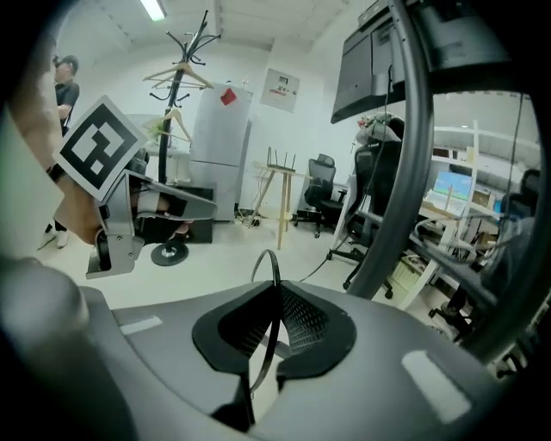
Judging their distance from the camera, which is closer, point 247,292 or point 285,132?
point 247,292

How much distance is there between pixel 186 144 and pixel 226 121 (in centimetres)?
82.6

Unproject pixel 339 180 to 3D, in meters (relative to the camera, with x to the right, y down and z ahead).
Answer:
(1.108, -0.675, 2.127)

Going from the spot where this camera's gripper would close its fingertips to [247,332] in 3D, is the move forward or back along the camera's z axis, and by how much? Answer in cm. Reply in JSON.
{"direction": "back", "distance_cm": 3.8}

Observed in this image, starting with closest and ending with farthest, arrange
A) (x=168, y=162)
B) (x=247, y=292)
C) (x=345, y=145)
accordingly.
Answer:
(x=247, y=292), (x=168, y=162), (x=345, y=145)

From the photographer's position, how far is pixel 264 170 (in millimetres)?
1705

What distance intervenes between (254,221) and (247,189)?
18.43 inches

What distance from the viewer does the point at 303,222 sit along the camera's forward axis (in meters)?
2.135

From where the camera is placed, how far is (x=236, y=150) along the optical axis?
1226mm

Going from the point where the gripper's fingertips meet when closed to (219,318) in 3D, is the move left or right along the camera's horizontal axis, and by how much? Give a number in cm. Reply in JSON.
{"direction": "left", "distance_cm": 2.2}

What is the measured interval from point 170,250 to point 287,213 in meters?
1.159

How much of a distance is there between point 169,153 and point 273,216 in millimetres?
1193

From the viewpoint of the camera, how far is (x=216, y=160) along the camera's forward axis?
1182mm

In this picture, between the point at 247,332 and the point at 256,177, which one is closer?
the point at 247,332

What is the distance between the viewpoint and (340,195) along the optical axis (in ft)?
6.214

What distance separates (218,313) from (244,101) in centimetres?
162.0

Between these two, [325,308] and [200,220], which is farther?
[200,220]

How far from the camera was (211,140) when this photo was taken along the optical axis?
3.568 feet

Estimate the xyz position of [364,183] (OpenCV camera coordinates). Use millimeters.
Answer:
(689, -280, 894)

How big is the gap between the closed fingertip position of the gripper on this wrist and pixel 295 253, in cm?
115.1

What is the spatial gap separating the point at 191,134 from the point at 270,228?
168.9cm

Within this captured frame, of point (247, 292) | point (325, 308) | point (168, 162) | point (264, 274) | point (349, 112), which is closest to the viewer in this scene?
point (325, 308)

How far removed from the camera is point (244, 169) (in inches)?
64.19

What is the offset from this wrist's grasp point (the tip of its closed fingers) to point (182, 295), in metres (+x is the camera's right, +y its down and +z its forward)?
(-0.507, 0.370, 0.451)

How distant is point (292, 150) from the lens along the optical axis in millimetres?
1698

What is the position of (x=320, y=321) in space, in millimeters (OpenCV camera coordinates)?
(24, 56, 58)

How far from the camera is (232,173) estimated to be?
51.49 inches
